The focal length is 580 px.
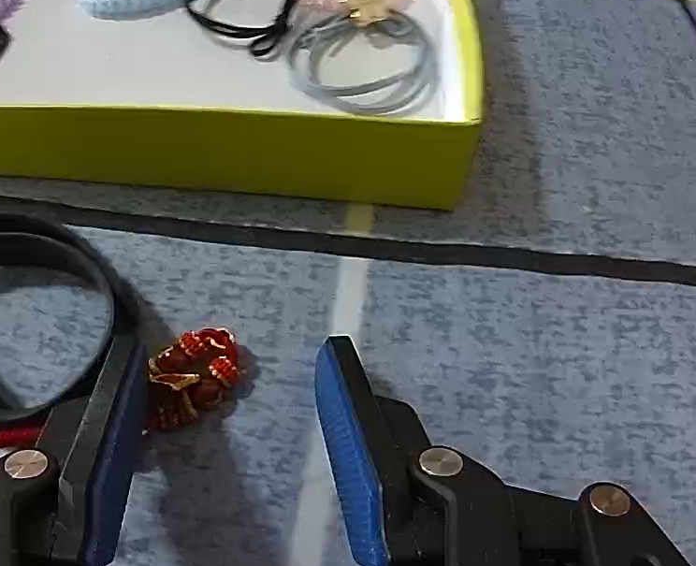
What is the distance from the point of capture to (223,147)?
139mm

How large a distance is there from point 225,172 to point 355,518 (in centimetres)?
9.7

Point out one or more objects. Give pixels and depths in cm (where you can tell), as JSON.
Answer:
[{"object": "tray", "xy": [82, 142], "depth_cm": 13.8}, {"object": "black band", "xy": [8, 312]}]

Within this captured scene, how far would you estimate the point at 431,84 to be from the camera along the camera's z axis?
0.180 m

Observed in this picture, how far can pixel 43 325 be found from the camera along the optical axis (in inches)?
5.18

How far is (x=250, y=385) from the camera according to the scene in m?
0.129

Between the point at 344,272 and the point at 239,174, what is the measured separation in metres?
0.038

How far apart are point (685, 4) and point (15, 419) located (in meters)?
0.316

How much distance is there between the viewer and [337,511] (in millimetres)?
117

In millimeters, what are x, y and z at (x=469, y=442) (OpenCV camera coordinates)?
(28, 36, 125)

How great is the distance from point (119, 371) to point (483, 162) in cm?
11.9

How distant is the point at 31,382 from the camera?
0.124 m

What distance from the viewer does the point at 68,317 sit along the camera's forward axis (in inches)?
5.26

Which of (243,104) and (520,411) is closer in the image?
(520,411)

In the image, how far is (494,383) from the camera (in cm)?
13.2

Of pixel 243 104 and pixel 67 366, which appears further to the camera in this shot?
pixel 243 104

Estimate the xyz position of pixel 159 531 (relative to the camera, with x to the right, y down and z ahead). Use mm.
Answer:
(-37, 54, 110)

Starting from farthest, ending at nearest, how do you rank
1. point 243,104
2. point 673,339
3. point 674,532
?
point 243,104
point 673,339
point 674,532
